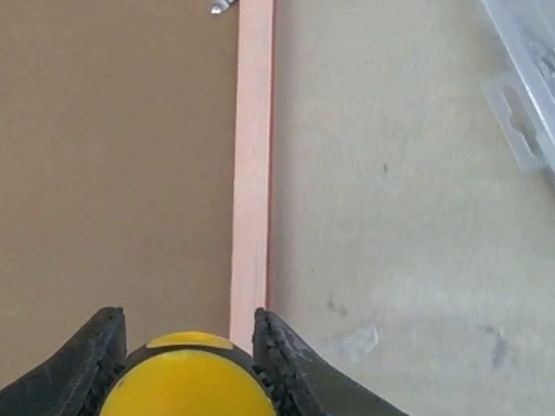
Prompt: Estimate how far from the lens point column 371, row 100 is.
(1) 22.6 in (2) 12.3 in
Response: (2)

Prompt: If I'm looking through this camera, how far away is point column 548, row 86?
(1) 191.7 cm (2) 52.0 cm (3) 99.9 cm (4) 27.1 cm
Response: (4)

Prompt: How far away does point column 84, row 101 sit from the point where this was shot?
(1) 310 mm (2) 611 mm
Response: (1)

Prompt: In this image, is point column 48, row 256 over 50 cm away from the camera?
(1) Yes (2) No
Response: (2)

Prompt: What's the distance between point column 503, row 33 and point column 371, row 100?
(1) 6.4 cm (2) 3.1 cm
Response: (1)

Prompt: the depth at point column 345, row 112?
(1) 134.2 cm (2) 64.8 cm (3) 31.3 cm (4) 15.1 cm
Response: (3)

